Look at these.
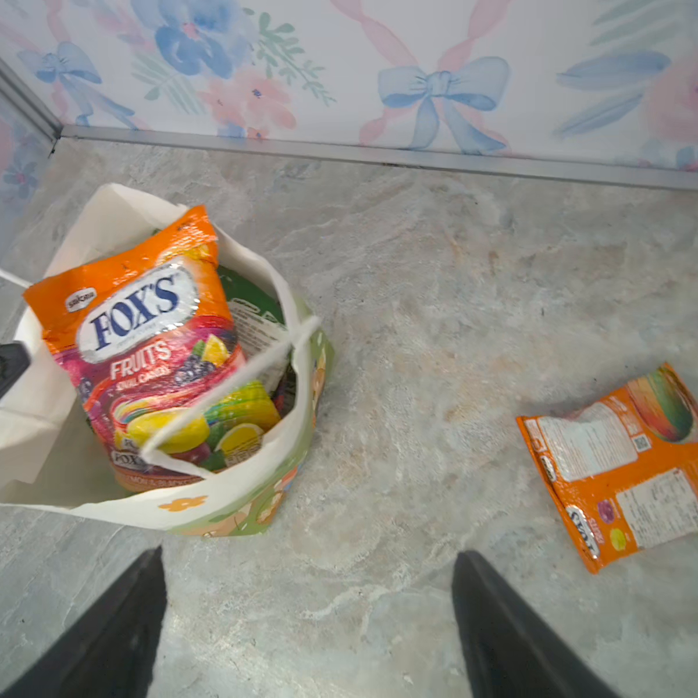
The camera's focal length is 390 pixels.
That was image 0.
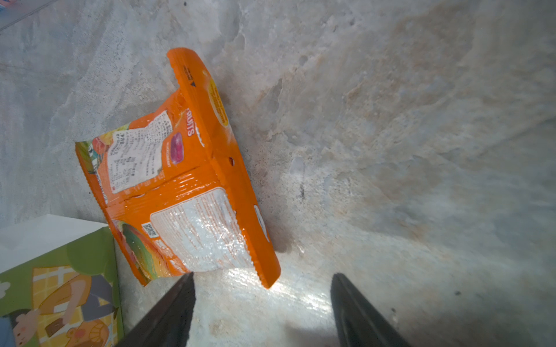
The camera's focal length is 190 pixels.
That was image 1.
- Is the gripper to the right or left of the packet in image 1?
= right
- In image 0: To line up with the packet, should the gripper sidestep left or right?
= right
